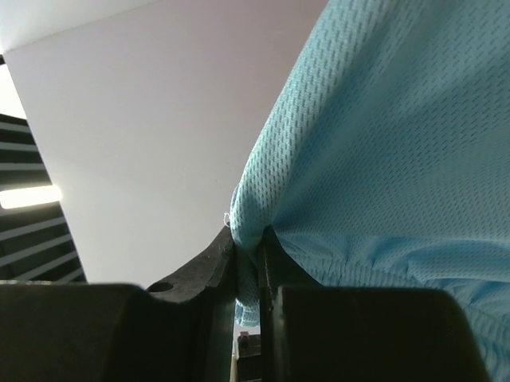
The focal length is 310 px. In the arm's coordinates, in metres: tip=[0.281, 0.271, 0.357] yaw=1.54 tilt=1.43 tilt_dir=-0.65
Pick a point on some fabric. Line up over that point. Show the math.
Fabric: at (376, 173)
Going straight down, the gripper lands at: (350, 205)
Error right in the picture ≈ -0.012 m, ignoring height (the point only appears right of the landing spot because of the viewpoint)
Error up in the picture ≈ -0.001 m
Picture right, in the arm's axes = (cos(yaw), sin(yaw)) = (cos(1.54), sin(1.54)) = (0.031, 1.000)
Picture up, in the arm's axes = (-sin(yaw), cos(yaw)) = (-1.000, 0.031)
Move = error right * picture right + error up * picture up = -0.012 * (0.031, 1.000) + (-0.001) * (-1.000, 0.031) = (0.001, -0.012) m
Target = tip + move = (0.281, 0.271) + (0.001, -0.012) = (0.282, 0.259) m
Length of the move = sqrt(0.001^2 + (-0.012)^2) = 0.012 m
Lined up before the move (within 0.02 m)? 0.012 < 0.02, so yes
